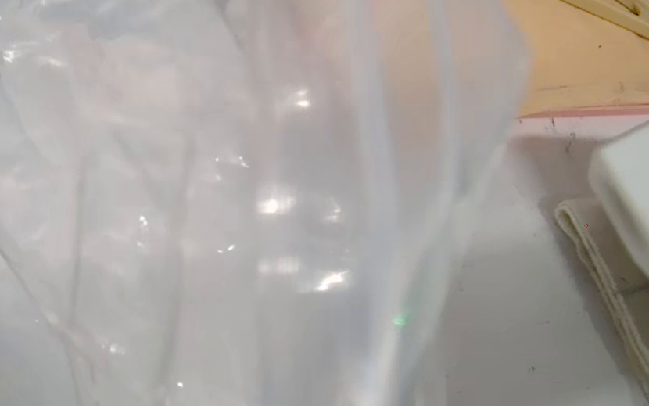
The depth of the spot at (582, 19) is 49.4 centimetres.
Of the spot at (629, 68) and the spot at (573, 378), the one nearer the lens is the spot at (573, 378).
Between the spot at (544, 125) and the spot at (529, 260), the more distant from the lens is the spot at (544, 125).
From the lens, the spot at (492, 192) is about 35.9 centimetres away.
